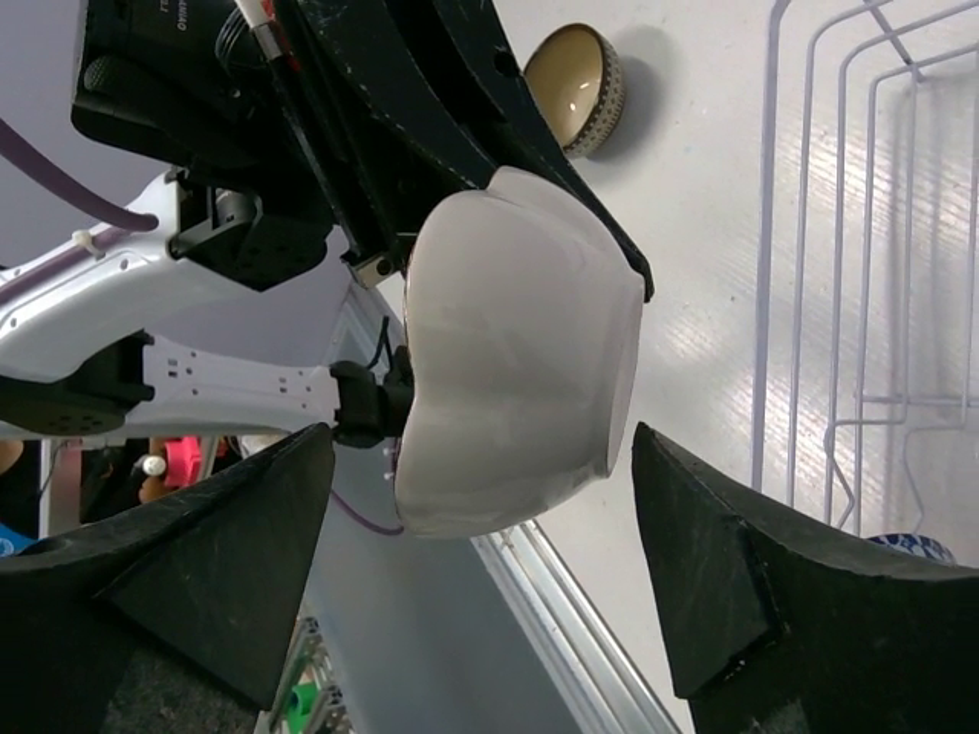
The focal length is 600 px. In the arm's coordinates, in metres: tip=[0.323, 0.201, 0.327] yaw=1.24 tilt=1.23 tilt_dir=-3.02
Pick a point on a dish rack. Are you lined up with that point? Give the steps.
Dish rack: pixel (889, 263)
Going straight down, the gripper lands at: (919, 440)
Error right in the image: about -0.007 m
Error up in the image: about 0.107 m
Image right, in the arm's axes = (cos(yaw), sin(yaw)) = (cos(1.24), sin(1.24)) = (0.325, 0.946)
Image up, in the arm's axes = (-sin(yaw), cos(yaw)) = (-0.946, 0.325)
Move = error right * image right + error up * image up = -0.007 * (0.325, 0.946) + 0.107 * (-0.946, 0.325) = (-0.103, 0.028) m
New position = tip + move = (0.323, 0.201) + (-0.103, 0.028) = (0.220, 0.229) m
Length of the move = sqrt((-0.103)^2 + 0.028^2) = 0.107 m
Lined up (within 0.02 m)? 0.107 >= 0.02, so no
